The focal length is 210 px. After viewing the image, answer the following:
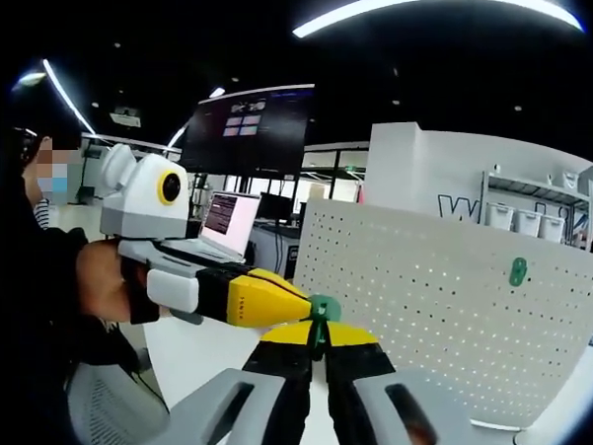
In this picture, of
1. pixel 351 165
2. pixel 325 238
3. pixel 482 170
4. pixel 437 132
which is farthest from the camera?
pixel 351 165

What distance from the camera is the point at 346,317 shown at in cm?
39.9

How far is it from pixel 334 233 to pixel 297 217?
120.07 inches

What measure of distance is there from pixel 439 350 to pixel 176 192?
1.404 ft

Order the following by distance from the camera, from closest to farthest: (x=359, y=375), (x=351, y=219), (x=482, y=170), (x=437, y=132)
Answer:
(x=359, y=375)
(x=351, y=219)
(x=482, y=170)
(x=437, y=132)

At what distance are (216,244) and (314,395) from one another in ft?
2.24

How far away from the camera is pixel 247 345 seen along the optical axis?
1.414 feet

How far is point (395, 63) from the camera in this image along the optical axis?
1.64m

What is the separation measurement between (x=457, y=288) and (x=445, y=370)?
159 mm

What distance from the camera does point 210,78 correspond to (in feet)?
8.33

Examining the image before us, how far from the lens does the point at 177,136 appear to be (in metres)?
4.38

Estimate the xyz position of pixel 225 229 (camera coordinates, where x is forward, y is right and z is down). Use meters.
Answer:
(0.816, -0.289, 0.028)

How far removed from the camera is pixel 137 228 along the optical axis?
0.372 feet

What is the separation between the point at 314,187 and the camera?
447.4cm

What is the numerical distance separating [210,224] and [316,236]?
0.59 meters

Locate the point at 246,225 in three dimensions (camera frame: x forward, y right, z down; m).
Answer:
(0.756, -0.185, 0.011)

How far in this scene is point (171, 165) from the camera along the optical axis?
0.14 m

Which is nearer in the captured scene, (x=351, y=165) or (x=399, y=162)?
(x=399, y=162)

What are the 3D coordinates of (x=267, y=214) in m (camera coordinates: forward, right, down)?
(3.025, -0.416, -0.114)

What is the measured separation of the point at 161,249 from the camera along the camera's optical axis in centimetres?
13.0

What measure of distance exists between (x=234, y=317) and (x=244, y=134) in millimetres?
712

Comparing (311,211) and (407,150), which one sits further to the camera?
(407,150)

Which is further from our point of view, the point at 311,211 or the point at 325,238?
the point at 311,211
